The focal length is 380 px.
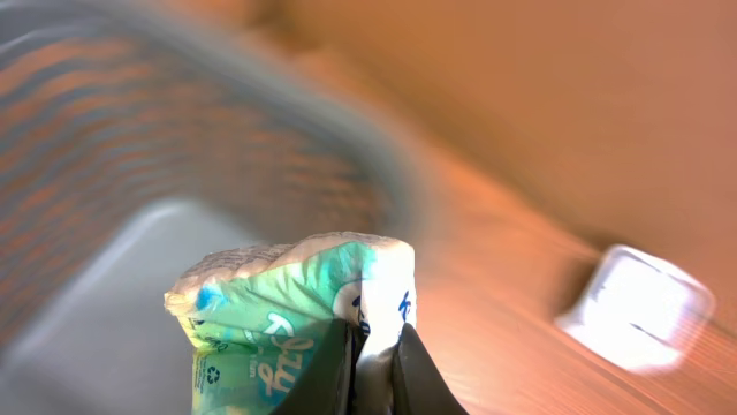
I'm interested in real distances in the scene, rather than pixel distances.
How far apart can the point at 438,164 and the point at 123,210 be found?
0.425 m

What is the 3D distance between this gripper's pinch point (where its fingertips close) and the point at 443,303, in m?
0.418

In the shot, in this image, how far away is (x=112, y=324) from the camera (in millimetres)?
377

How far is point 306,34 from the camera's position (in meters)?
0.635

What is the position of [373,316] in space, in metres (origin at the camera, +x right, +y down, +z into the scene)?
(0.001, 0.023, 0.081)

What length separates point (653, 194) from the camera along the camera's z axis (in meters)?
0.466

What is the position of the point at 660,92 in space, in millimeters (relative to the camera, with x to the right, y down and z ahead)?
(302, -121, 385)

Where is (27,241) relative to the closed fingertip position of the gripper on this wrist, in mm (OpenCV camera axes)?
(-310, -4, 240)

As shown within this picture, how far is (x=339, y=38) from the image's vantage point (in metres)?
0.602

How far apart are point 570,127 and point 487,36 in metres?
0.155

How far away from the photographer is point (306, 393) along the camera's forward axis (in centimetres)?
6.0

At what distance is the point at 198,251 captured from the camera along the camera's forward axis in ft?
1.404

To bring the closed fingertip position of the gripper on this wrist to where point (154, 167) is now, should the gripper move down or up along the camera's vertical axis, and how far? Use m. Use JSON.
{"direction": "up", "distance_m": 0.081}

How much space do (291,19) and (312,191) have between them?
32.4 centimetres

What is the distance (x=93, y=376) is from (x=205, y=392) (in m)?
0.347

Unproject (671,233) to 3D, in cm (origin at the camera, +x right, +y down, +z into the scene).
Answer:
(39.9, 3.2, 48.9)

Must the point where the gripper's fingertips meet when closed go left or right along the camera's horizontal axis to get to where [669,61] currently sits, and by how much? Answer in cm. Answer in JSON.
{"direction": "right", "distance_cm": 29.4}

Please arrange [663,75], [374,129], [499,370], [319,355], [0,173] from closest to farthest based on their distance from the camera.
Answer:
[319,355], [0,173], [663,75], [499,370], [374,129]

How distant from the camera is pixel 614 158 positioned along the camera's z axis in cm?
46.3

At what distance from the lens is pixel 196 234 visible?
1.434 ft

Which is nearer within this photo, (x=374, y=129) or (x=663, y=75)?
(x=663, y=75)

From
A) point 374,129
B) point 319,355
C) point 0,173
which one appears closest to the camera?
point 319,355

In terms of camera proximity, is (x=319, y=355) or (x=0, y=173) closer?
(x=319, y=355)

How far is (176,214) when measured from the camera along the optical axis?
1.449 feet

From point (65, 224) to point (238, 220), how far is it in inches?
6.87

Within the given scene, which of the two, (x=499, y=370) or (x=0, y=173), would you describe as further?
(x=499, y=370)

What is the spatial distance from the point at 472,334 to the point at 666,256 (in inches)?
11.85
